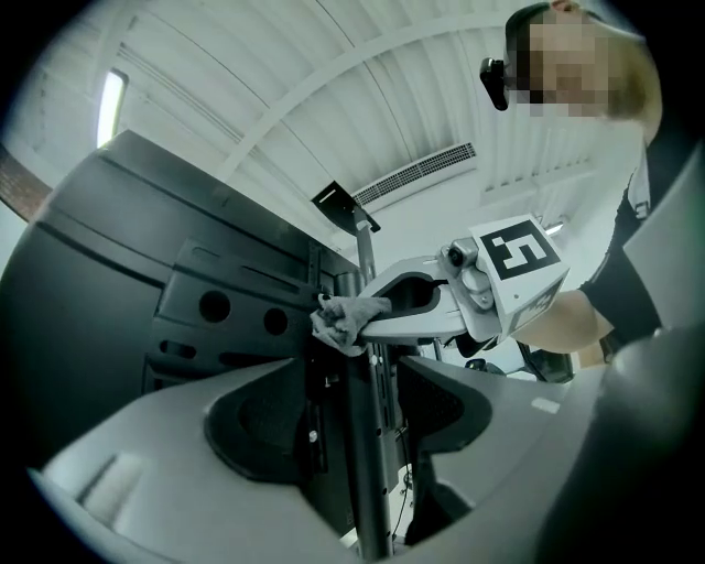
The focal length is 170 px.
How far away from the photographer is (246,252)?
0.255 m

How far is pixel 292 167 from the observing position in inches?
51.61

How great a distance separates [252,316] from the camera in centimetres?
15.7

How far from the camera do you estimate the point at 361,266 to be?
37.8cm

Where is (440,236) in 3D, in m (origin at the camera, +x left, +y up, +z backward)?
(-1.392, 0.662, -2.411)

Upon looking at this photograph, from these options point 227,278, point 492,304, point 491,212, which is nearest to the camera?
point 492,304

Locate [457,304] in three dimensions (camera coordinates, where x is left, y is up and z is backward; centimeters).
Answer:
(-9.2, -2.3, -13.0)

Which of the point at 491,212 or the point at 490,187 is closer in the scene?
the point at 490,187

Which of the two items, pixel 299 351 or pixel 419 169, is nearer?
pixel 299 351

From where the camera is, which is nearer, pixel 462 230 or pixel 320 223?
pixel 320 223

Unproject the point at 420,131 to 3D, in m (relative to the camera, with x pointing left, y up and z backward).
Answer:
(-0.578, 1.241, -1.079)

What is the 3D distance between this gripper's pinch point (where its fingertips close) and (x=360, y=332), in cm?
3.6

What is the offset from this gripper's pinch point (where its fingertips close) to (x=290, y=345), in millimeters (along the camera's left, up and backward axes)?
(79, -24, -67)

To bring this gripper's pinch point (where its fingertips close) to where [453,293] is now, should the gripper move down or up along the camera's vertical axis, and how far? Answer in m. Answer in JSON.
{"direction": "up", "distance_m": 0.039}

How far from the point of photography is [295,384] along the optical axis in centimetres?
8.4

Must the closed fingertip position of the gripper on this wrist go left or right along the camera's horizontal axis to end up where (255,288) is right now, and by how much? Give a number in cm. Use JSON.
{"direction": "left", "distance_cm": 11.6}

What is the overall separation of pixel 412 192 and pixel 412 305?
4.911 feet

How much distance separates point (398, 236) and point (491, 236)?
1863mm

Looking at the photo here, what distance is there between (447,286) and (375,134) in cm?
154.1

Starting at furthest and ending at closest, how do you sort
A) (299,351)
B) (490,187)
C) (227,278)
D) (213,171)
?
(490,187) > (213,171) > (299,351) > (227,278)

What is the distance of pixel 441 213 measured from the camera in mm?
1562

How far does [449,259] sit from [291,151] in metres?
1.602

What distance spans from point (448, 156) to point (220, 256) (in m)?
1.589

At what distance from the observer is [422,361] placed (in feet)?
0.250

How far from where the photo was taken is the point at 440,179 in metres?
1.217

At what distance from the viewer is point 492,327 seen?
106 mm

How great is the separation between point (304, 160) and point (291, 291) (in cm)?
153.5
